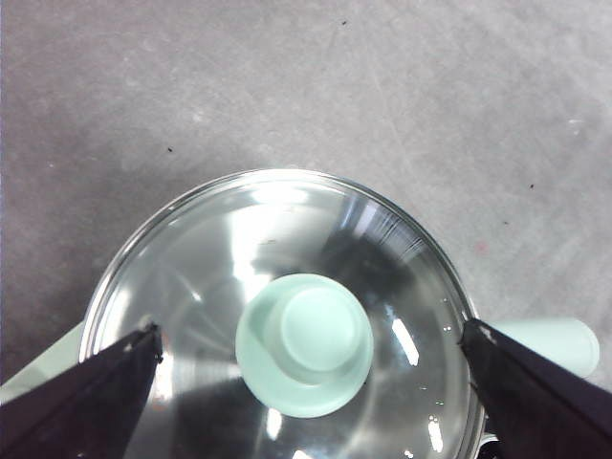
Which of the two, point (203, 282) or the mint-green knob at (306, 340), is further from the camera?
point (203, 282)
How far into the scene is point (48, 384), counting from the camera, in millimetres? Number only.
89
